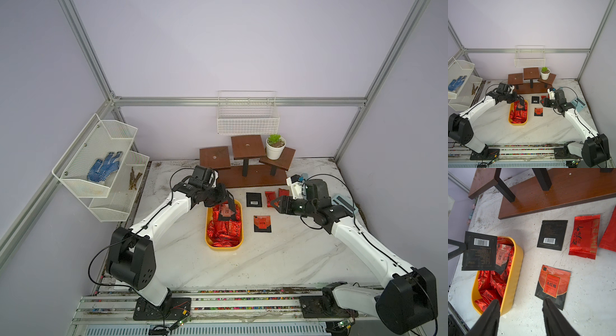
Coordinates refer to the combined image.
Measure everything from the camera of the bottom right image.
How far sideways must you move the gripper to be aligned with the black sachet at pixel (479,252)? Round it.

Left: 4 in.

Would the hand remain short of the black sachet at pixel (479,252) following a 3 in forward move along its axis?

Yes.

